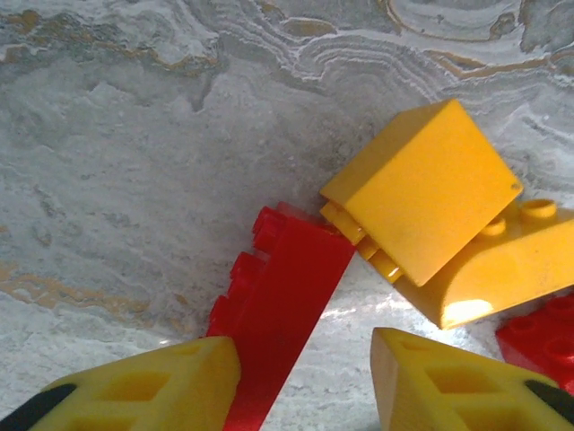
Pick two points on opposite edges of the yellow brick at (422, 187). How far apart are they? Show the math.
Real size ≈ 3.8 cm
Edge pixels: (370, 237), (481, 132)
Size in pixels = √((481 - 370)² + (237 - 132)²) = 153 px
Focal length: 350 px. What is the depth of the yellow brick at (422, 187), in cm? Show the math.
Distance from the camera = focal length × real size / size in pixels = 350 × 3.8 / 153 = 8.7 cm
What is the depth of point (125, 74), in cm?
10.4
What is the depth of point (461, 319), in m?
0.098
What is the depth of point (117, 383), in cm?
6.8
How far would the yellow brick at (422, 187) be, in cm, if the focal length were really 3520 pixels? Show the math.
Distance from the camera = focal length × real size / size in pixels = 3520 × 3.8 / 153 = 87.4 cm
